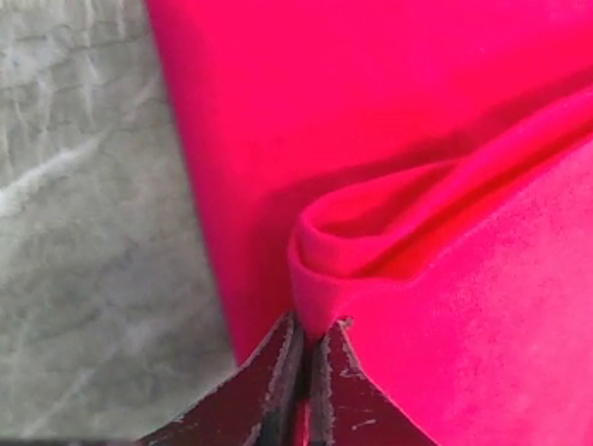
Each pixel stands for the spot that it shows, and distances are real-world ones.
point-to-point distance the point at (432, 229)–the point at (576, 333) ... 3 inches
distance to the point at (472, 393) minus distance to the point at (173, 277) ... 2 inches
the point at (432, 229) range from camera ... 7 inches
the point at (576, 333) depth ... 9 inches
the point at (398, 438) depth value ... 3 inches
